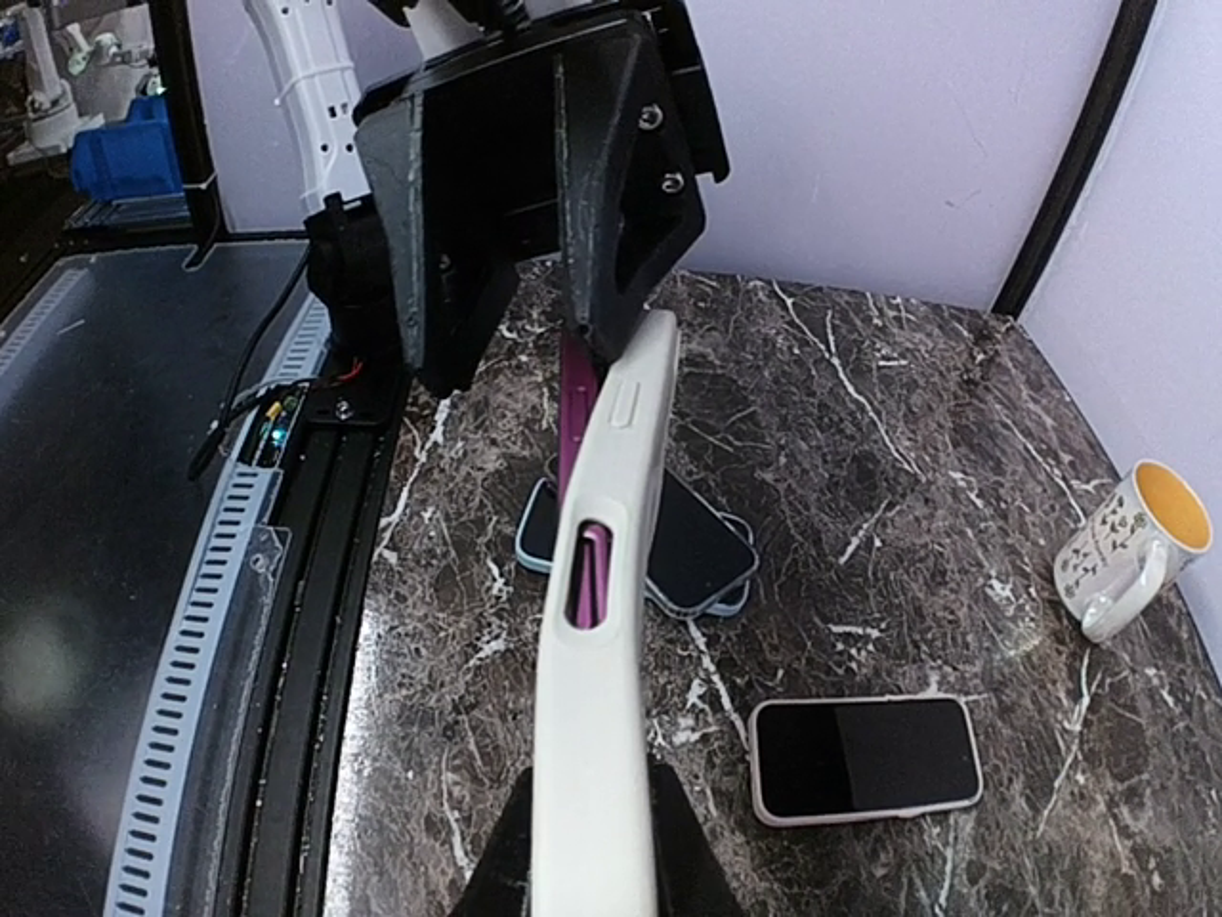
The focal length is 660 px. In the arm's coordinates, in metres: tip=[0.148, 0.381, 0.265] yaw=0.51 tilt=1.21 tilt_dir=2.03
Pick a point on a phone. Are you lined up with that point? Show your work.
Phone: at (854, 759)
Where the gripper would land if it went straight down: (595, 792)
Gap right in the picture ~ 0.182 m
Gap up in the picture ~ 0.076 m
Picture right, in the arm's axes = (cos(yaw), sin(yaw)) = (cos(0.51), sin(0.51)) = (0.873, 0.488)
Picture up, in the arm's axes = (-sin(yaw), cos(yaw)) = (-0.488, 0.873)
Move = gap right * picture right + gap up * picture up = 0.182 * (0.873, 0.488) + 0.076 * (-0.488, 0.873) = (0.122, 0.155) m
Goal = tip + move = (0.148, 0.381) + (0.122, 0.155) = (0.270, 0.536) m
Distance to move = sqrt(0.122**2 + 0.155**2) = 0.197 m
Lined up (within 0.02 m)? 0.197 >= 0.02, so no
